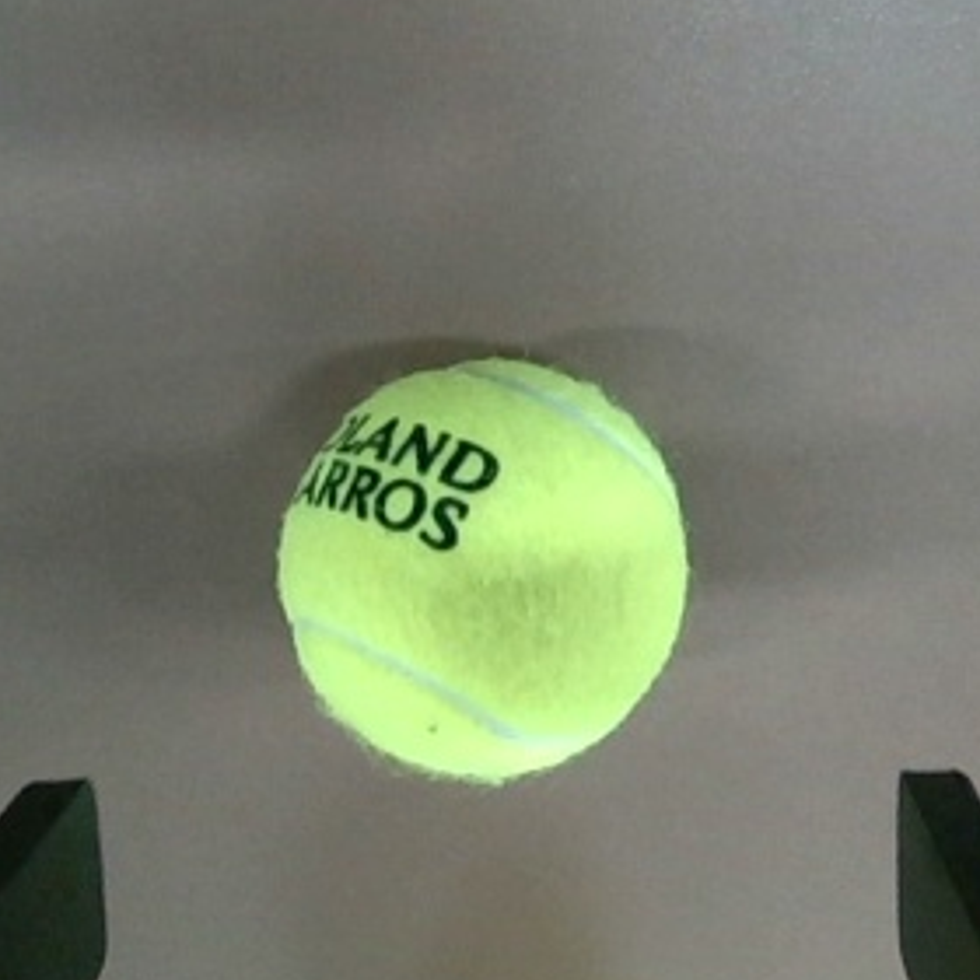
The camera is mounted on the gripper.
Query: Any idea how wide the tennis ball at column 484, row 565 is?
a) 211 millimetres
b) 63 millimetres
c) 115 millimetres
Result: b
